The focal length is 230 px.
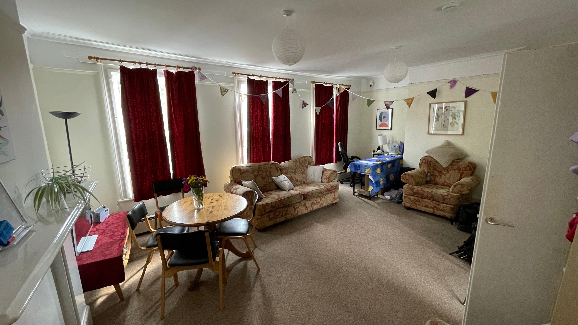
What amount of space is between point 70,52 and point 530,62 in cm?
412

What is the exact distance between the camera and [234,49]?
2.99 meters

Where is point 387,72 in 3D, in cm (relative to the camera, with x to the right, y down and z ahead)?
(130, -119, 302)

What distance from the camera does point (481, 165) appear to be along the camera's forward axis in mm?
3875

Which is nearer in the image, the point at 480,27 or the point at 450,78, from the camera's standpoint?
the point at 480,27

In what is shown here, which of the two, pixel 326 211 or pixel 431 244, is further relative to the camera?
pixel 326 211

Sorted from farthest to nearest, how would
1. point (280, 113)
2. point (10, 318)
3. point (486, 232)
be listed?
1. point (280, 113)
2. point (486, 232)
3. point (10, 318)

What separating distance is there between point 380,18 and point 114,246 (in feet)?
10.5

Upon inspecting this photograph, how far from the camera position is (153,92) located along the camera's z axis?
3.07m

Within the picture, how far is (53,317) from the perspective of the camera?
1252mm

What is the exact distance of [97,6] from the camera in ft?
5.94

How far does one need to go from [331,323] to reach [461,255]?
1.87 meters

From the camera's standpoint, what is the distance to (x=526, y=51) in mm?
1252

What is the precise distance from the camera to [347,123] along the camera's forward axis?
18.4ft

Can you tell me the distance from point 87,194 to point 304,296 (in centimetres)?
192

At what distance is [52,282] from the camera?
131 centimetres

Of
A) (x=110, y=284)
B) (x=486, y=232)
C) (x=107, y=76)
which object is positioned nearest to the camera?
(x=486, y=232)

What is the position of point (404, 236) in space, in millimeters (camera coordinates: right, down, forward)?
(1566, 1005, 3098)

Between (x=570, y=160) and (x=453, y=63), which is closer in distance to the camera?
(x=570, y=160)

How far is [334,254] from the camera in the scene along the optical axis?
272 centimetres

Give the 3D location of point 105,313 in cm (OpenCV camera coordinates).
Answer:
(-155, 127, 193)

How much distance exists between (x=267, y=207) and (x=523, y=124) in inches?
107

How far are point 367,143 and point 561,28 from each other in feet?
12.4
